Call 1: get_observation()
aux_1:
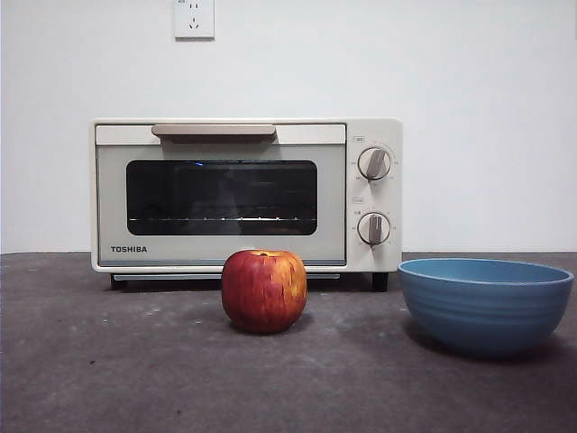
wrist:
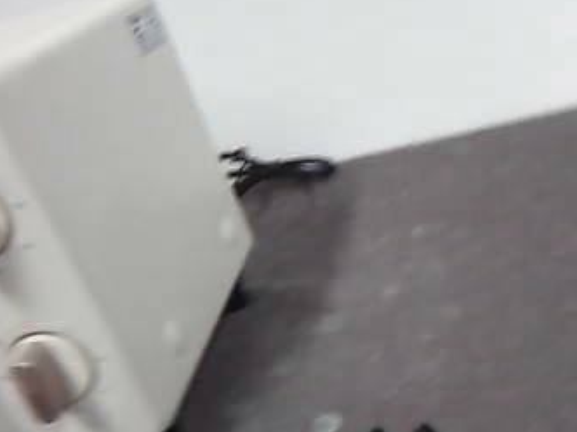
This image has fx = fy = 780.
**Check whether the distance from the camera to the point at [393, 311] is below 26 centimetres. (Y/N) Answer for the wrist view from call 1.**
N.

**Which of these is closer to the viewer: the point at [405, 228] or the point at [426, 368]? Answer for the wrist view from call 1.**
point at [426, 368]

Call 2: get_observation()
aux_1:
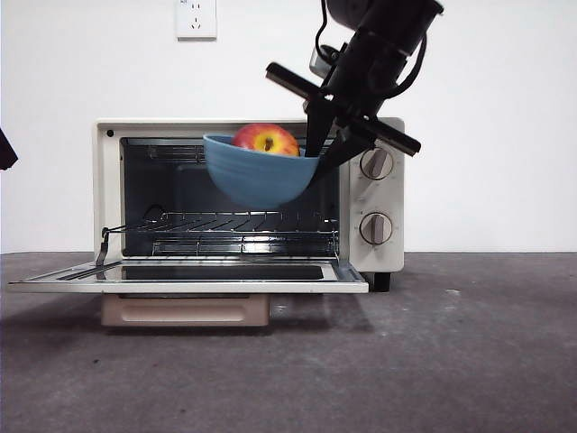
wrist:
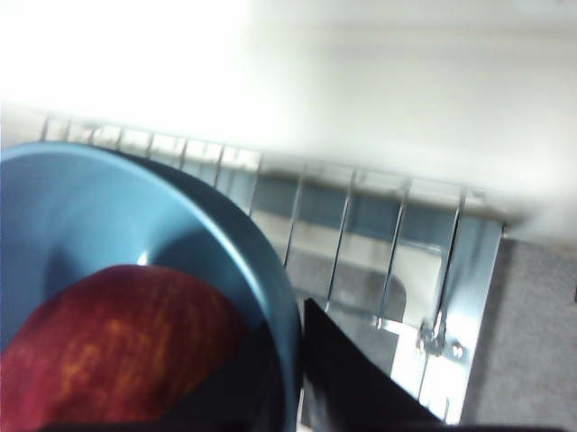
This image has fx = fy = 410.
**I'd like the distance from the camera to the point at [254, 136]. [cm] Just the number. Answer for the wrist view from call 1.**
74.4

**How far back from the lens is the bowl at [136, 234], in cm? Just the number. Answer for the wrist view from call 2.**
14.1

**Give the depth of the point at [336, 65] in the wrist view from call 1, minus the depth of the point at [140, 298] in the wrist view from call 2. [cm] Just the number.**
59.8

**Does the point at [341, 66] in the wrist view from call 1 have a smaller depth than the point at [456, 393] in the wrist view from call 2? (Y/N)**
N.

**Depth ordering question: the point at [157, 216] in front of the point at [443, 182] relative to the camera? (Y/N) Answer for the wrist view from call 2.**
Y.

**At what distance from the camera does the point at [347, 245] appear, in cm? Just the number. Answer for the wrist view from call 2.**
24.3

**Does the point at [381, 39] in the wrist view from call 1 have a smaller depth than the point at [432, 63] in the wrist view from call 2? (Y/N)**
N.

